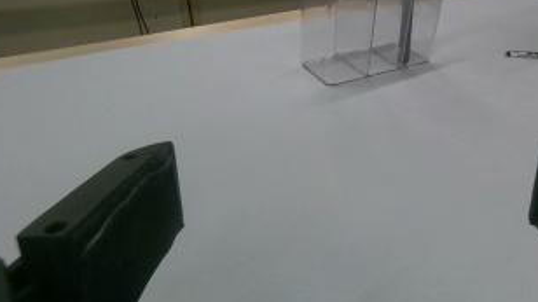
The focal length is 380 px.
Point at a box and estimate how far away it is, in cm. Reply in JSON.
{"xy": [367, 27], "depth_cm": 33.0}
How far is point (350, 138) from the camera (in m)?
0.284
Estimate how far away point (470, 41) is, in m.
0.450
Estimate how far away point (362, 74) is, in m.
0.355
